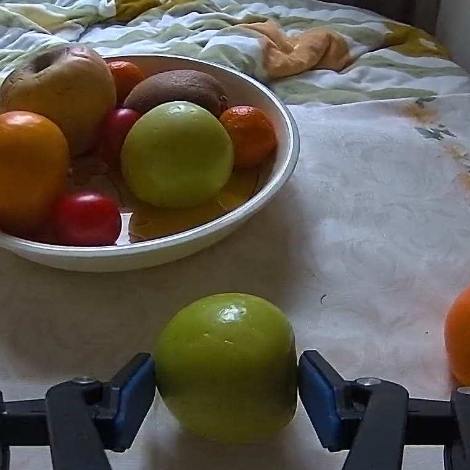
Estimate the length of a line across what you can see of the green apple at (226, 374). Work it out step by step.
Actual size ≈ 4.7 cm
Opposite edges: (217, 295), (234, 442)
Size in pixels = sqrt((234 - 217)^2 + (442 - 295)^2) = 148 px
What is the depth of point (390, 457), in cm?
7.1
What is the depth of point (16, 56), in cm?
72.0
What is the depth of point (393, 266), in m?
0.227
